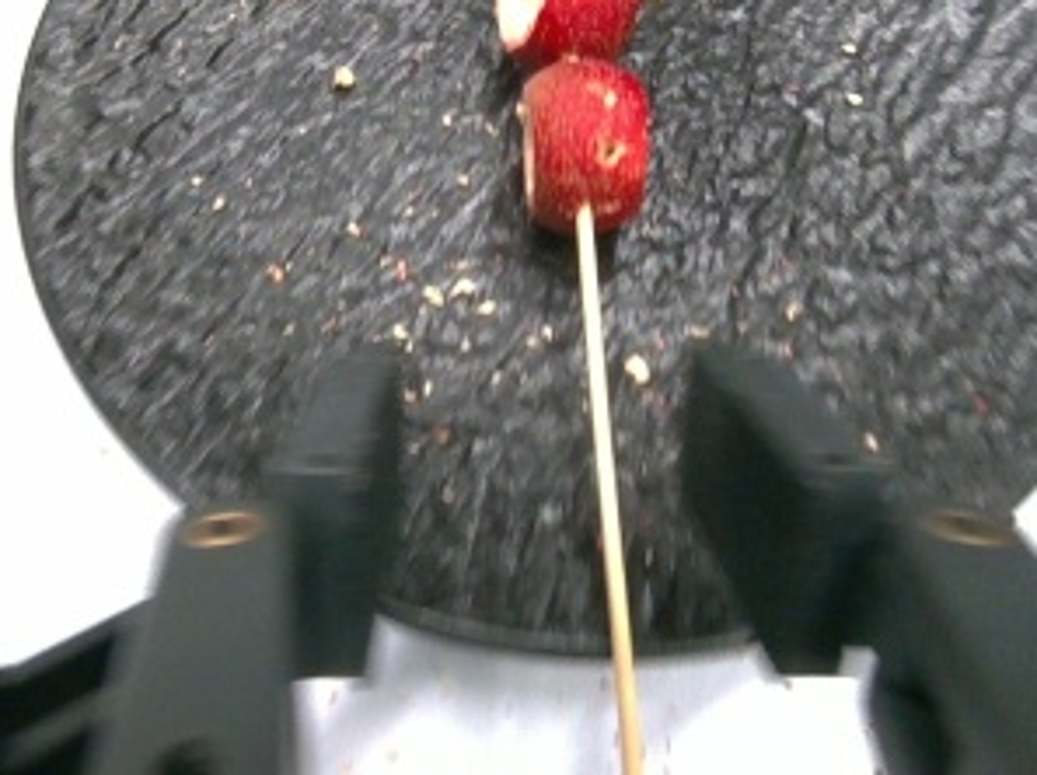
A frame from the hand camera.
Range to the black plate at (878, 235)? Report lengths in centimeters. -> 14.7 centimeters.
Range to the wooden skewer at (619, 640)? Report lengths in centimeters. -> 10.5 centimeters.
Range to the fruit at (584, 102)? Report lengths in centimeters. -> 11.9 centimeters.
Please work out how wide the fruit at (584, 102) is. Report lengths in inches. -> 0.8 inches.
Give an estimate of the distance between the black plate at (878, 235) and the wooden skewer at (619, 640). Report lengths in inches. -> 3.8 inches.
